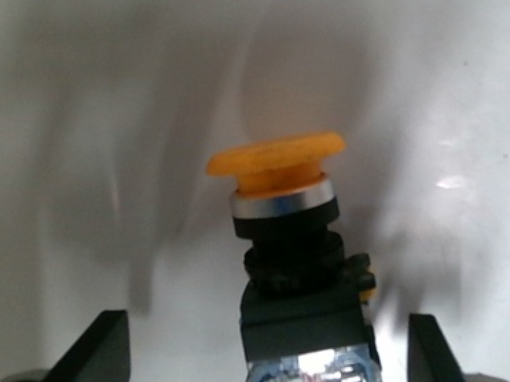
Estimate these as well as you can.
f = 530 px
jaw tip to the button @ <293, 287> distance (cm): 3.0
